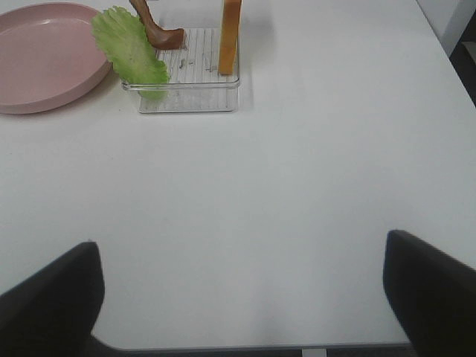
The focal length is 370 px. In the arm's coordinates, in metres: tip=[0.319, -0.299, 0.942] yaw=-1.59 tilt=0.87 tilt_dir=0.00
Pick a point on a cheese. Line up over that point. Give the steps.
Cheese: pixel (227, 57)
Where the gripper would land: (237, 329)
Error right in the picture ≈ -0.011 m
Error up in the picture ≈ 0.308 m
Picture right, in the arm's axes = (cos(yaw), sin(yaw)) = (cos(-1.59), sin(-1.59)) = (-0.019, -1.000)
Picture up, in the arm's axes = (-sin(yaw), cos(yaw)) = (1.000, -0.019)
Move = error right × picture right + error up × picture up = -0.011 × (-0.019, -1.000) + 0.308 × (1.000, -0.019) = (0.308, 0.005) m
Goal = tip + move = (0.319, -0.299) + (0.308, 0.005) = (0.627, -0.294) m
Distance to move = √(0.308² + 0.005²) = 0.308 m
Already lined up (within 0.02 m)? 0.308 ≥ 0.02, so no
